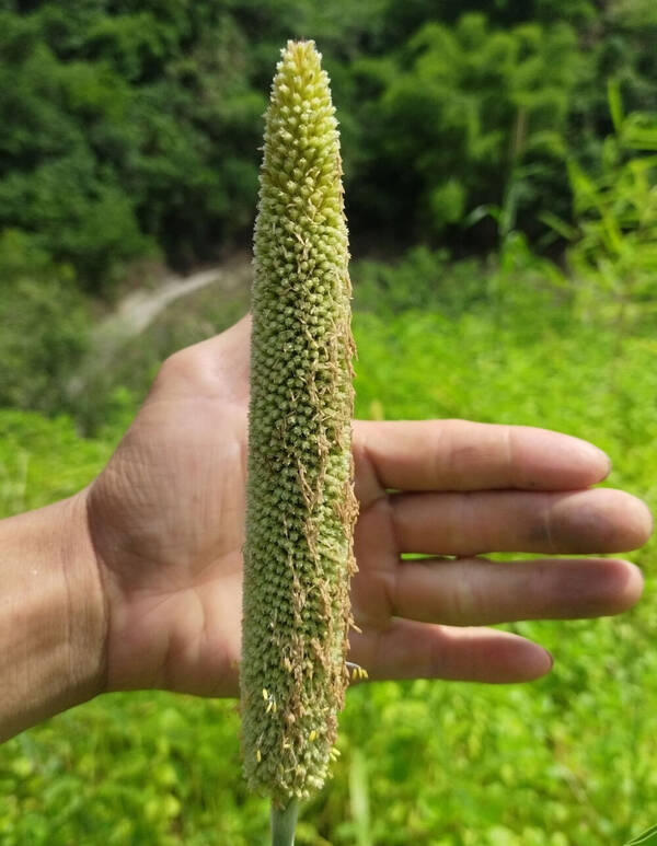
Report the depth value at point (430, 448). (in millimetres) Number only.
454

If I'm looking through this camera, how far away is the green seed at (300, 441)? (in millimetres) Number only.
338

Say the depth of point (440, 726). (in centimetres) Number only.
48.3

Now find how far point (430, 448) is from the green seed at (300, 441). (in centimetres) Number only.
12.7

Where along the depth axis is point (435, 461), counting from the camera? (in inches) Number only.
17.9

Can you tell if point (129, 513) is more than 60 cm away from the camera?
Nope

